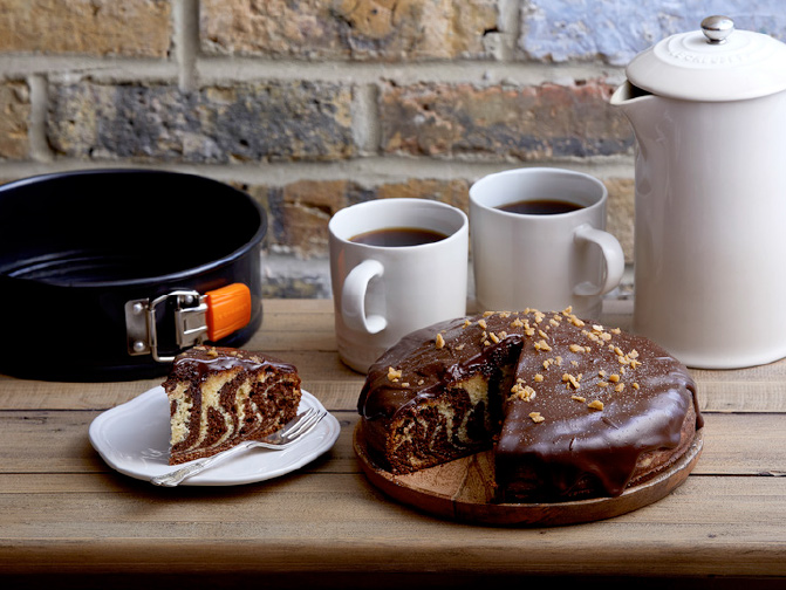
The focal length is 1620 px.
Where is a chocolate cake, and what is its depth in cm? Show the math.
Position in the image: (532, 403)
Edge pixels: (361, 393), (701, 417)
Apparent size = sqrt((701 - 361)^2 + (417 - 393)^2) = 341 px
Real size: about 20.2 cm
Depth = focal length * real size / apparent size = 1620 * 20.2 / 341 = 96.0 cm
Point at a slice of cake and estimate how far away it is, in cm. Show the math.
Position in the image: (226, 399)
Edge pixels: (170, 419), (298, 375)
Apparent size = sqrt((298 - 170)^2 + (419 - 375)^2) = 135 px
Real size: about 8.3 cm
Depth = focal length * real size / apparent size = 1620 * 8.3 / 135 = 99.6 cm
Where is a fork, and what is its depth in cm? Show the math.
Position in the image: (265, 443)
Edge pixels: (152, 482), (326, 412)
Apparent size = sqrt((326 - 152)^2 + (482 - 412)^2) = 188 px
Real size: about 11.5 cm
Depth = focal length * real size / apparent size = 1620 * 11.5 / 188 = 99.1 cm
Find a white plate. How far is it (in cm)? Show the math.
Position in the image: (150, 445)
Edge pixels: (91, 438), (328, 450)
Apparent size = sqrt((328 - 91)^2 + (450 - 438)^2) = 237 px
Real size: about 14.4 cm
Depth = focal length * real size / apparent size = 1620 * 14.4 / 237 = 98.4 cm
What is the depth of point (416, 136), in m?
1.282
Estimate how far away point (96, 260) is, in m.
1.207
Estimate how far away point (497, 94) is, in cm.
126.7
